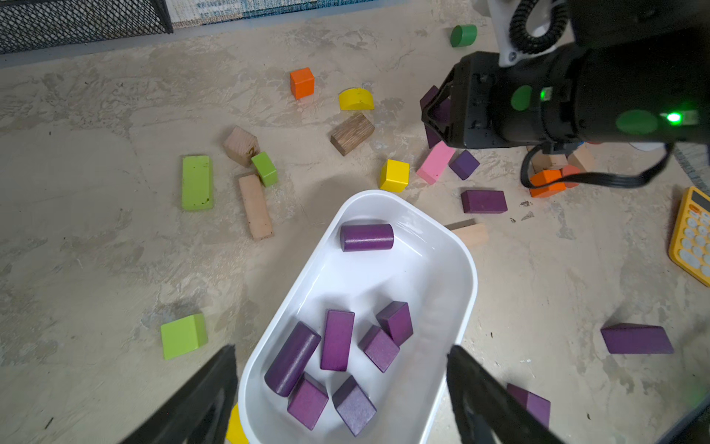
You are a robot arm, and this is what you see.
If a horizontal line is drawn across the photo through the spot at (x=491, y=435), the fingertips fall above it.
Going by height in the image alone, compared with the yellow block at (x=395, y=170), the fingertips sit lower.
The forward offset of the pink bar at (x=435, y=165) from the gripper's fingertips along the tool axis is 11 inches.
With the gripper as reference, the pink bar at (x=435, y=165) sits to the right.
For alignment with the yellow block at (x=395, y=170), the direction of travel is right.
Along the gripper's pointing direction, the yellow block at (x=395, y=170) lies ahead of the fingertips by 10 inches.
